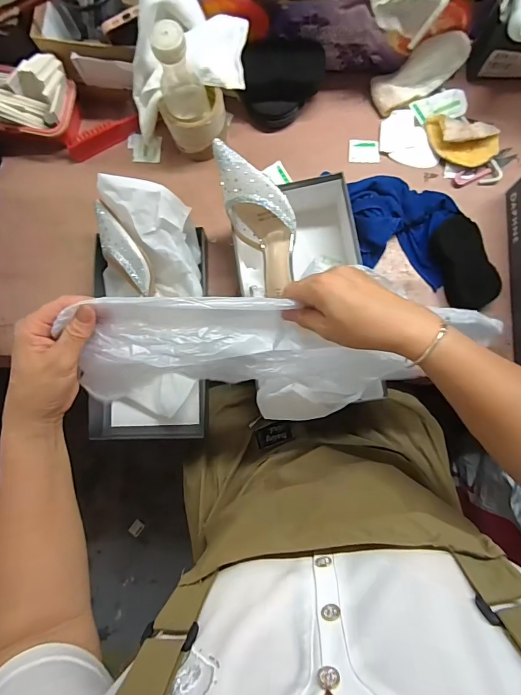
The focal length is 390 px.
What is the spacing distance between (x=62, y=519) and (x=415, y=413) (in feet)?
1.533

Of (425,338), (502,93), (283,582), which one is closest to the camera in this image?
(283,582)

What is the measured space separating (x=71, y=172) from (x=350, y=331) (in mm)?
561

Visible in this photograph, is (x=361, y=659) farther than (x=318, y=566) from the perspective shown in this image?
No

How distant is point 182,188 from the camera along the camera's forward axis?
630mm

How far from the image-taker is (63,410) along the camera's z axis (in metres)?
0.370

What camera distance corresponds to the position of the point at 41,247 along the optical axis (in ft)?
2.096

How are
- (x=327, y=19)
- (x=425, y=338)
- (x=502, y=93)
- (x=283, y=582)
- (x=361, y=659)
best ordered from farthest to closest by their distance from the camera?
(x=502, y=93), (x=327, y=19), (x=425, y=338), (x=283, y=582), (x=361, y=659)

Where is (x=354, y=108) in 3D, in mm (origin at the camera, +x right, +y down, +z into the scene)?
(146, -369, 607)

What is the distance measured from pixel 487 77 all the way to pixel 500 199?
179 millimetres

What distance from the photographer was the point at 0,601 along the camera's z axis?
32.7 centimetres

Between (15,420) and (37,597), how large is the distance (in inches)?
6.09

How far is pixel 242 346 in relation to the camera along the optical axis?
1.247 feet

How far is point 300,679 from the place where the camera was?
0.216 m

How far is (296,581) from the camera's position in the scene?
0.277 meters

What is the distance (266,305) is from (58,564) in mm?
305

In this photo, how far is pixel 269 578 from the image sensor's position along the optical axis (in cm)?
28.5

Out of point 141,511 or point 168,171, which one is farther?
point 141,511

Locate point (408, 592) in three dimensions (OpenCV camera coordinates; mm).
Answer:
(92, 153, 246)

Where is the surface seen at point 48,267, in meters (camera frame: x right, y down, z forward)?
(-0.347, -0.131, 0.642)

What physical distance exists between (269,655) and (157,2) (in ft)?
2.163

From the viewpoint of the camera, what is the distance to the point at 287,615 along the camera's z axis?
0.836 ft
